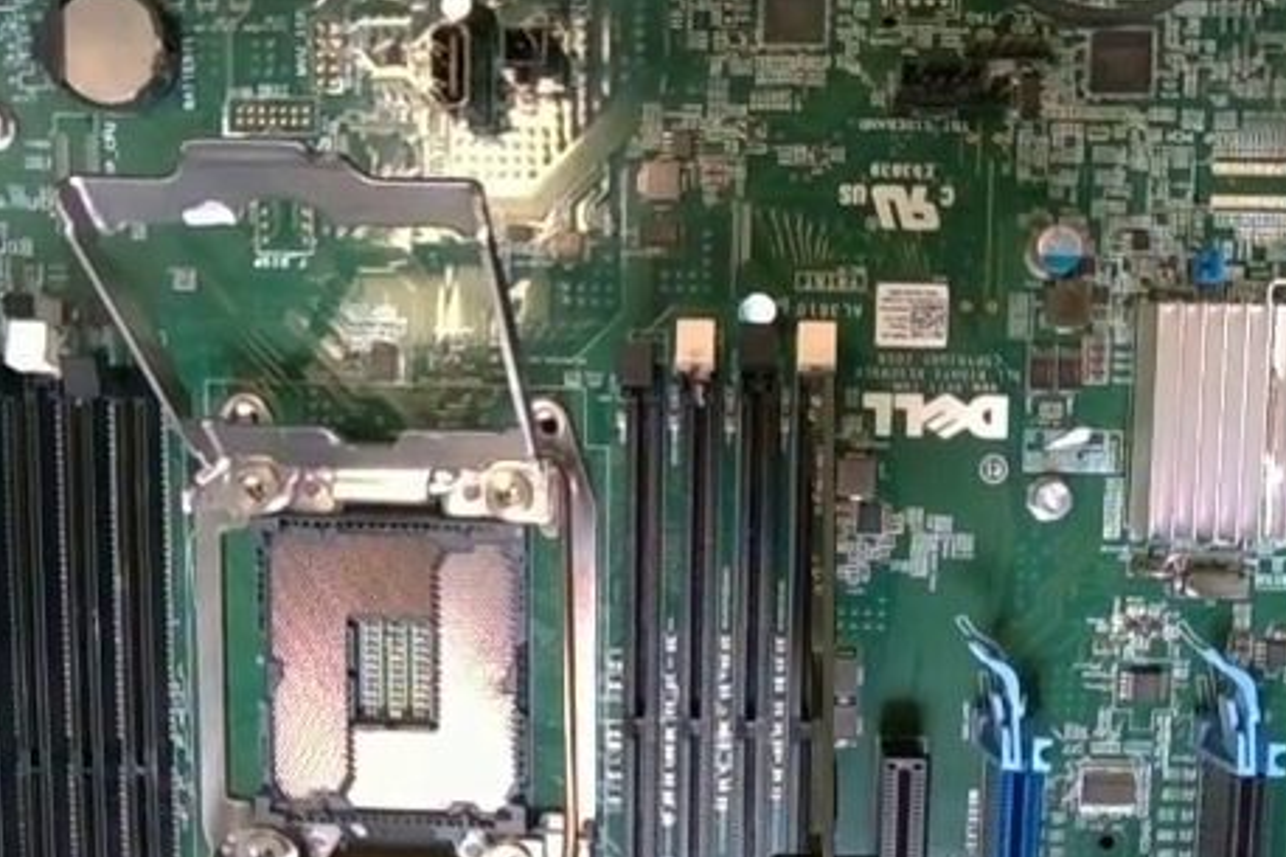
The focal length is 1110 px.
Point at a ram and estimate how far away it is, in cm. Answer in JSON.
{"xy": [824, 805], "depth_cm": 20.8}
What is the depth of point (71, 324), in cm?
20.6
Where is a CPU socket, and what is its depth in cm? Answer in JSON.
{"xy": [394, 675], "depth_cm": 20.9}
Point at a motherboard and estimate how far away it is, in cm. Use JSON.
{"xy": [970, 633], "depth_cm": 20.7}
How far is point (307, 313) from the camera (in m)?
0.205
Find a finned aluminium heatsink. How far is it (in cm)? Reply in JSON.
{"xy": [1264, 420], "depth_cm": 19.1}
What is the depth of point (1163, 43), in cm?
19.6
